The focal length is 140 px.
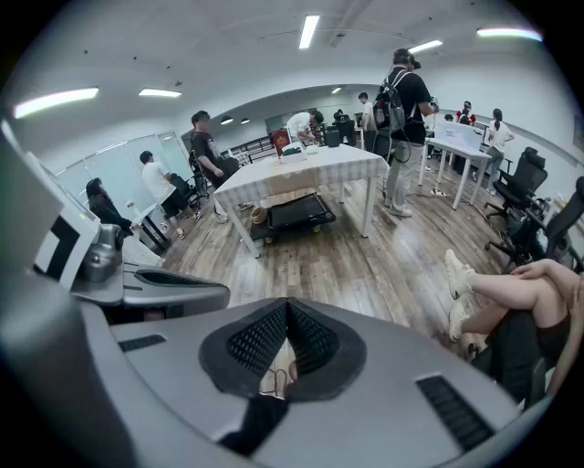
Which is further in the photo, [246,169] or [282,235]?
[282,235]

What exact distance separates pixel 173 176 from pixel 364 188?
4390mm

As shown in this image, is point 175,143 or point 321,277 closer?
point 321,277

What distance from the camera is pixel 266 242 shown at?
1498 mm

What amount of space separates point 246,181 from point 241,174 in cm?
35.3

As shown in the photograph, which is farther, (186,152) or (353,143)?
(186,152)

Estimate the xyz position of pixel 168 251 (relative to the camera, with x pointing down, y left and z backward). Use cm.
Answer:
(36.3, 221.0, -200.3)

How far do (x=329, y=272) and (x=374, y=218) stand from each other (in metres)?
0.904

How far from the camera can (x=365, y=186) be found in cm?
206.0

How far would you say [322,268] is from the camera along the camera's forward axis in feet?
3.758

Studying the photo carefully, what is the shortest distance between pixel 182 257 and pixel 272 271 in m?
1.574

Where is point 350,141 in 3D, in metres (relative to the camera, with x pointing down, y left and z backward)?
(-2.217, -1.482, -2.859)

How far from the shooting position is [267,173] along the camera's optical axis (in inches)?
37.37

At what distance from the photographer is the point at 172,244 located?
2.169 metres

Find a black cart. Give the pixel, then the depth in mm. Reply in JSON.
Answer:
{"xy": [298, 213], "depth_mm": 1511}

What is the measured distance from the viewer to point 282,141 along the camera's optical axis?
3.866ft

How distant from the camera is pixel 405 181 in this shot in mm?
1108

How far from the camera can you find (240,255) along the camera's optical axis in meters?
1.499
